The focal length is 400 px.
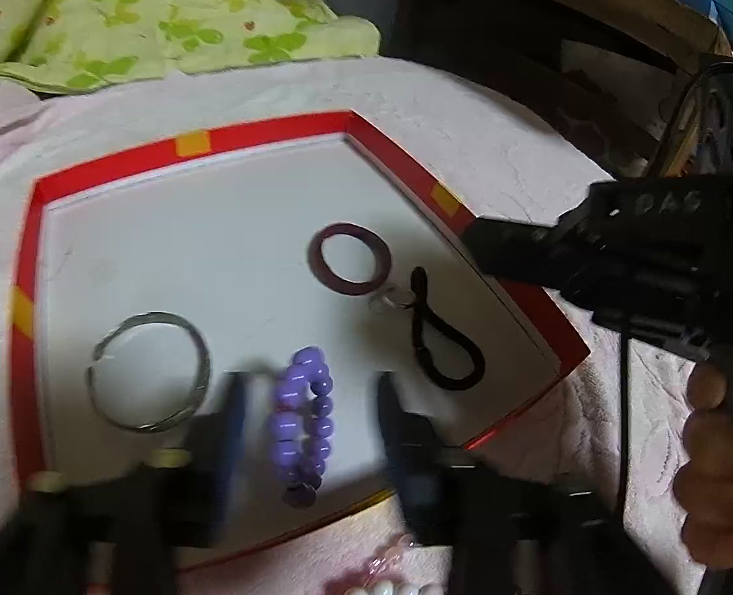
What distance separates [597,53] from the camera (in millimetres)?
596

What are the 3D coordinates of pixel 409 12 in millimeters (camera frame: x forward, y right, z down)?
(861, 143, -742)

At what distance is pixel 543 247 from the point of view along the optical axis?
0.145 m

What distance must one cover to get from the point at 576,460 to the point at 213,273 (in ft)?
0.736

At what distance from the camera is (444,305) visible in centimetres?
22.8

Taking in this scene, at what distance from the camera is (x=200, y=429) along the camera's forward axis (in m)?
0.090

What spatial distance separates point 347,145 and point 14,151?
1.208 ft

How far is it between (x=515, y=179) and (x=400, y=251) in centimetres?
18.5

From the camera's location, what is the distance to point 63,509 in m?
0.053

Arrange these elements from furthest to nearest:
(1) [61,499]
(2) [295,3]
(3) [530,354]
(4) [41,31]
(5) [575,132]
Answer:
1. (5) [575,132]
2. (2) [295,3]
3. (4) [41,31]
4. (3) [530,354]
5. (1) [61,499]

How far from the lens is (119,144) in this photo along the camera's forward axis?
1.000ft

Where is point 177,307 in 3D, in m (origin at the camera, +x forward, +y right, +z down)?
(0.192, -0.097, 0.006)

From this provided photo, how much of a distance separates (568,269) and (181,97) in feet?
1.420

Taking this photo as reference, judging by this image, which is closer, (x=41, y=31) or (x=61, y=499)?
(x=61, y=499)

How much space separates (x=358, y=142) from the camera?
12.69 inches

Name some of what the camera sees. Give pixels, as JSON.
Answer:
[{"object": "silver bangle", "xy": [148, 372]}, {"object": "purple bead bracelet", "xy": [300, 423]}, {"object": "dark maroon ring bangle", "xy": [348, 260]}]

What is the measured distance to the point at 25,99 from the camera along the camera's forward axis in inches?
12.89

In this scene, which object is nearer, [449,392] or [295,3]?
[449,392]
